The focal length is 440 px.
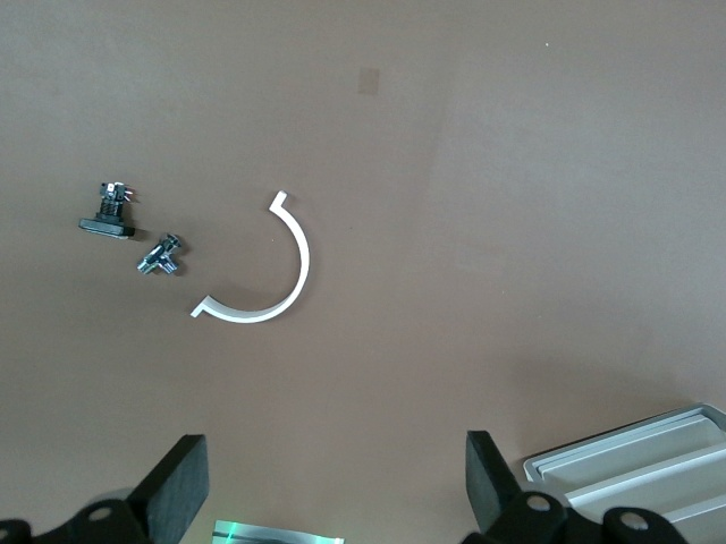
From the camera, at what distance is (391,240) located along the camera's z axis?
56.2 centimetres

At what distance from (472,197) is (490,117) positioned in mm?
98

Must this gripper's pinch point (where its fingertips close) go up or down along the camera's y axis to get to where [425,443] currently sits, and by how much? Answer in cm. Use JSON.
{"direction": "down", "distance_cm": 17.8}

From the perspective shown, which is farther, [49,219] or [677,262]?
[677,262]

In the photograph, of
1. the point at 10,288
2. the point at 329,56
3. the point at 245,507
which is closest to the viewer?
the point at 329,56

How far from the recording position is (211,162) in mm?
531

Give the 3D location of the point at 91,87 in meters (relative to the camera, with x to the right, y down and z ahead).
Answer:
(-0.320, -0.220, 0.506)

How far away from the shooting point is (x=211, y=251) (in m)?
0.56

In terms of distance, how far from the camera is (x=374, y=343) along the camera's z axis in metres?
0.59

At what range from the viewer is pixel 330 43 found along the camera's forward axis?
1.655ft

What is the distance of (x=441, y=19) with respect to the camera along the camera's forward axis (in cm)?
50.3

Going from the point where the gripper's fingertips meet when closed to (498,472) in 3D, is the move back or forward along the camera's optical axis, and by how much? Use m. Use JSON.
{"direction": "back", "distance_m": 0.044}

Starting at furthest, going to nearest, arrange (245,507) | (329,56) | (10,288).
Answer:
1. (245,507)
2. (10,288)
3. (329,56)

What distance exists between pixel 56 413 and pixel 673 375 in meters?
0.87

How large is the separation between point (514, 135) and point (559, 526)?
51.5 centimetres

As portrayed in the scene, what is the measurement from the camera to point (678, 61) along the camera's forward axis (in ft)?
1.72

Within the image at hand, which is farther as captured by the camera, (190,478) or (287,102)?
(287,102)

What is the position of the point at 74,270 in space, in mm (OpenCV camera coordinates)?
(-372, -8, 554)

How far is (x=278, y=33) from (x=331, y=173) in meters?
0.17

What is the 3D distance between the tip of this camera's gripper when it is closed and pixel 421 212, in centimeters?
42.3

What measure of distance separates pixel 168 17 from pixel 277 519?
26.80 inches

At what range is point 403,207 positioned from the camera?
0.55 meters

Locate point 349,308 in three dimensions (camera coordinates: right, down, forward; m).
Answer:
(-0.022, 0.042, 0.581)

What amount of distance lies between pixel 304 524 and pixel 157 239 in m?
0.46

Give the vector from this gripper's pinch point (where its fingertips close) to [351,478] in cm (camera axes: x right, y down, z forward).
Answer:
(-1.2, 23.3, 47.6)

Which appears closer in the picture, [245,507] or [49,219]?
[49,219]

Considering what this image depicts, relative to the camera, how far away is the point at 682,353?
2.014 ft
